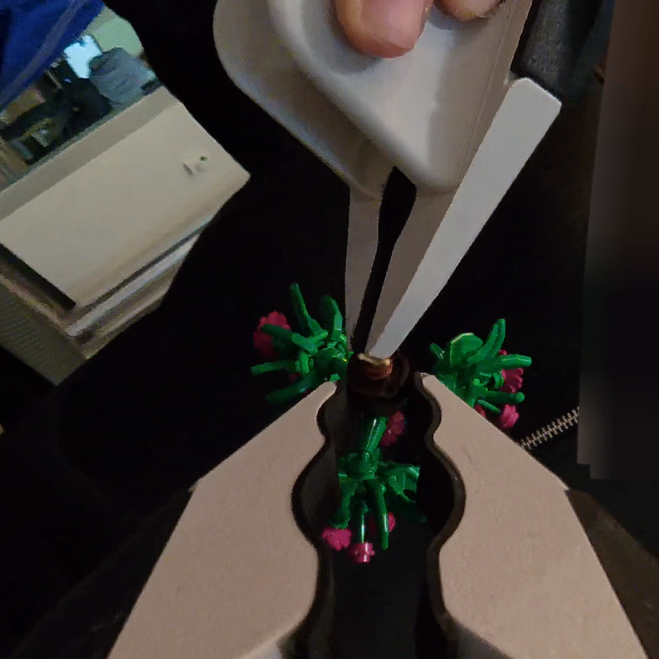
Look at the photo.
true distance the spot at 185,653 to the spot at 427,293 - 9.2 cm
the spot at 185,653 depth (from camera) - 6.3 cm
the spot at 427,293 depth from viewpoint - 13.1 cm
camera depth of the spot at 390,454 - 15.1 cm
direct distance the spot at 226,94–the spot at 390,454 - 24.3 cm
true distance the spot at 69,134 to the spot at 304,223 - 433.5 cm
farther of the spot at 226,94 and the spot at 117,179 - The spot at 117,179
